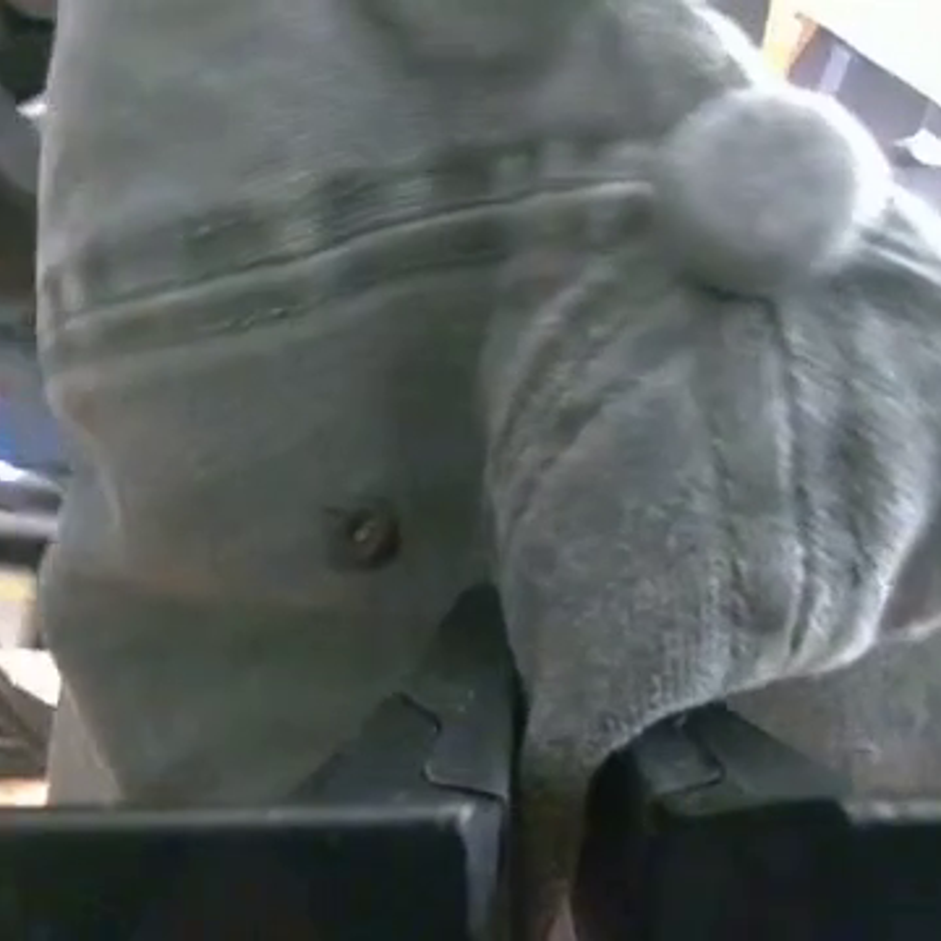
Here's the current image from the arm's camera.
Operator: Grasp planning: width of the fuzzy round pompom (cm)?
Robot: 2.3cm
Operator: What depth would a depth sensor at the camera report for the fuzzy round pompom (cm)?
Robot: 8.4cm
